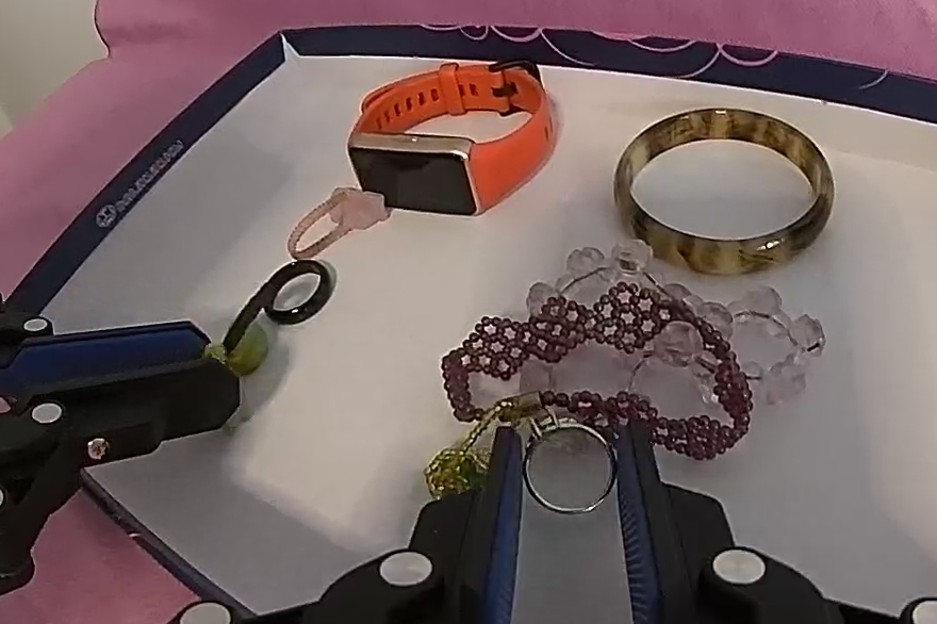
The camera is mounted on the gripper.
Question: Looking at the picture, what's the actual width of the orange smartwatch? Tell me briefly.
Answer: Approximately 63 mm.

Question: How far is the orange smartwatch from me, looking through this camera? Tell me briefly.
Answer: Approximately 181 mm.

